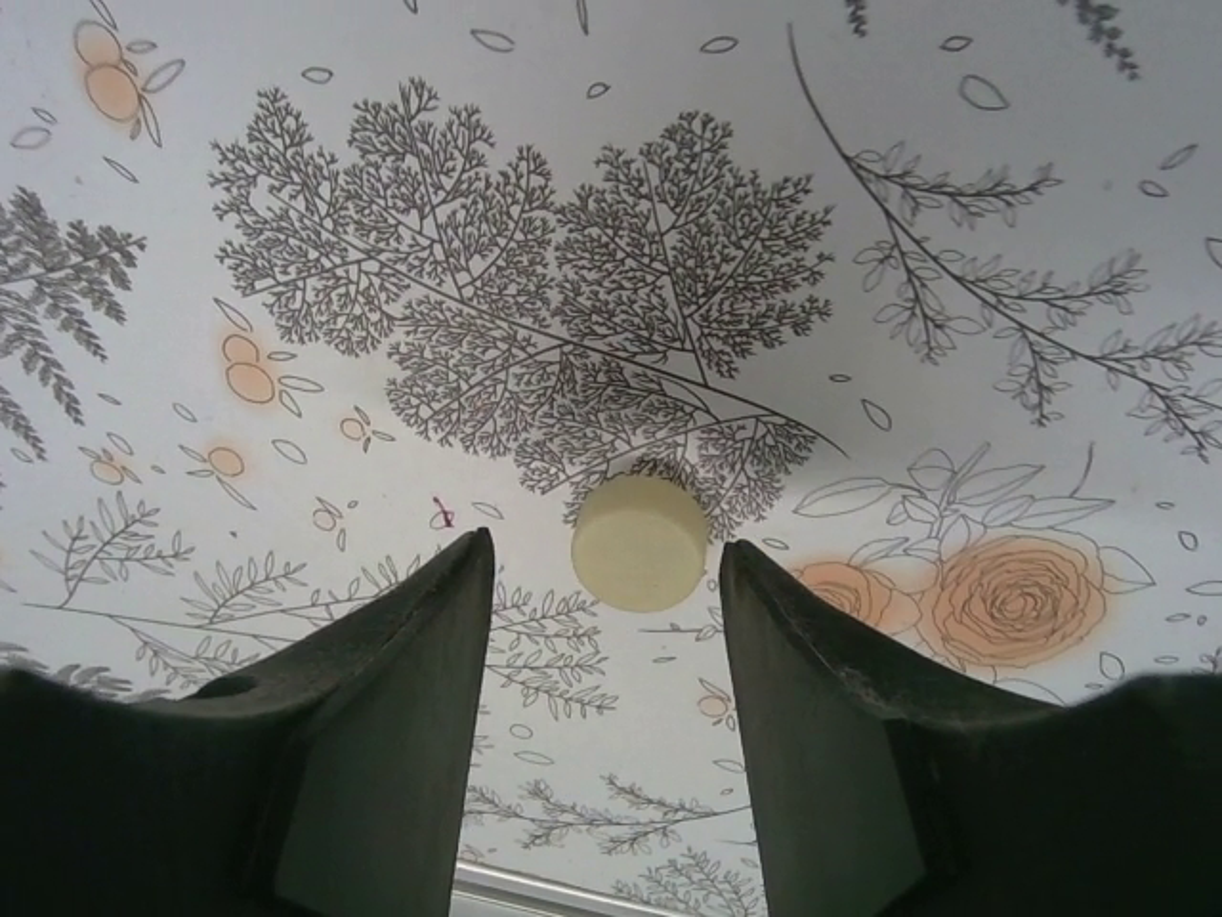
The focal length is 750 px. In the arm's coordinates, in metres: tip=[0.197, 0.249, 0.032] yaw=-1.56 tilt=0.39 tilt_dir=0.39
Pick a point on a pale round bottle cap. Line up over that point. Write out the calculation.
Pale round bottle cap: pixel (640, 543)
Where the gripper would land: (614, 521)
Error right in the picture ~ 0.006 m
Error up in the picture ~ -0.005 m
Picture right, in the arm's axes = (cos(yaw), sin(yaw)) = (cos(-1.56), sin(-1.56)) = (0.011, -1.000)
Picture up, in the arm's axes = (-sin(yaw), cos(yaw)) = (1.000, 0.011)
Move = error right * picture right + error up * picture up = 0.006 * (0.011, -1.000) + (-0.005) * (1.000, 0.011) = (-0.005, -0.006) m
New position = tip + move = (0.197, 0.249) + (-0.005, -0.006) = (0.192, 0.243) m
Length of the move = sqrt((-0.005)**2 + (-0.006)**2) = 0.008 m
Lined up before moving (within 0.02 m)? 0.008 < 0.02, so yes
